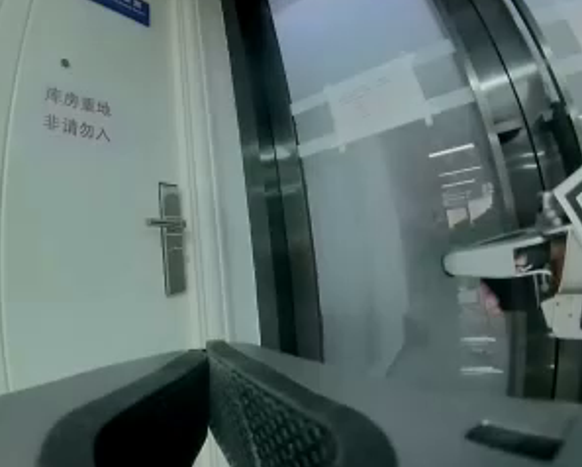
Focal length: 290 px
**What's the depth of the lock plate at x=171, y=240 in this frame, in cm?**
It's 81.5 cm away.

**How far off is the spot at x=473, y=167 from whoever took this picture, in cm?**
It's about 92.2 cm away.

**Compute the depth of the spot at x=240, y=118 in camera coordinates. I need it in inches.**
The camera is 45.9 in from the spot at x=240, y=118.

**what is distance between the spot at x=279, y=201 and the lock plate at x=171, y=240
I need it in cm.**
Best guess: 51.3 cm.

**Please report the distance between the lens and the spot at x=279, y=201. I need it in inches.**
Roughly 47.3 in from the viewpoint.

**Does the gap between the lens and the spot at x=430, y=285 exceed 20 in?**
Yes

